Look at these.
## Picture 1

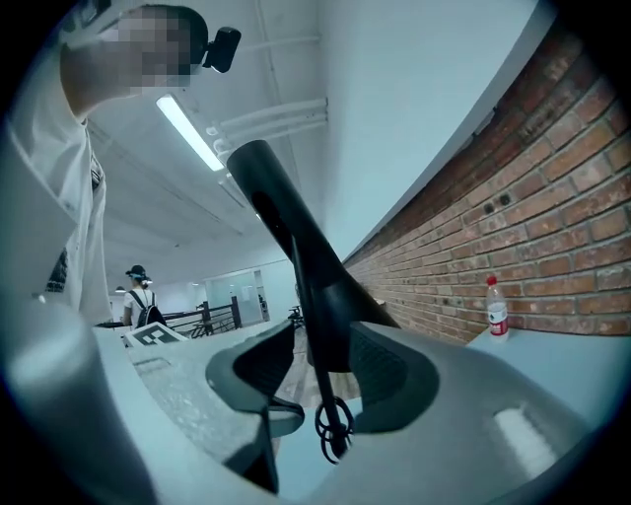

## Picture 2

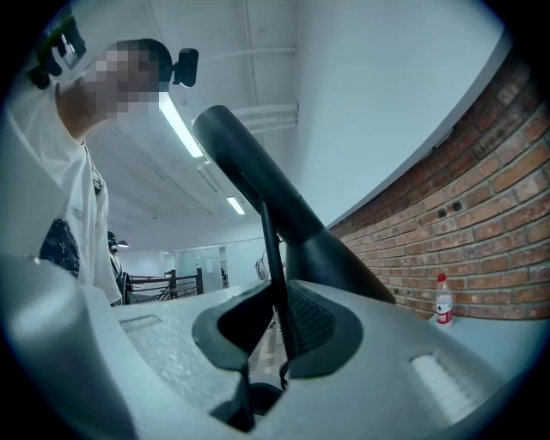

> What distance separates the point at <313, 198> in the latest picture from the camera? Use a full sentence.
The depth of the point at <313, 198> in the latest picture is 1.45 meters.
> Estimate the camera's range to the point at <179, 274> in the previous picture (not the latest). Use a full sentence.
The camera depth at the point at <179, 274> in the previous picture (not the latest) is 4.36 meters.
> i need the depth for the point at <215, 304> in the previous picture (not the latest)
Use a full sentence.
Relative to the camera, the point at <215, 304> in the previous picture (not the latest) sits at a depth of 4.97 meters.
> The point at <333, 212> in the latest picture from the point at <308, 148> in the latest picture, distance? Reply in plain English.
Straight-line distance, the point at <333, 212> in the latest picture to the point at <308, 148> in the latest picture: 0.76 meters.
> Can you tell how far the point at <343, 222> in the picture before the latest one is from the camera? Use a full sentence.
The depth of the point at <343, 222> in the picture before the latest one is 1.96 meters.
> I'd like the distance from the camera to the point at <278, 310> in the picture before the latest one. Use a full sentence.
The camera is separated from the point at <278, 310> in the picture before the latest one by 4.61 meters.
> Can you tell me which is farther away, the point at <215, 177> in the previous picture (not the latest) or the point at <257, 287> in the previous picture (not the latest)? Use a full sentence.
Between the point at <215, 177> in the previous picture (not the latest) and the point at <257, 287> in the previous picture (not the latest), the greater distance from the camera belongs to the point at <257, 287> in the previous picture (not the latest).
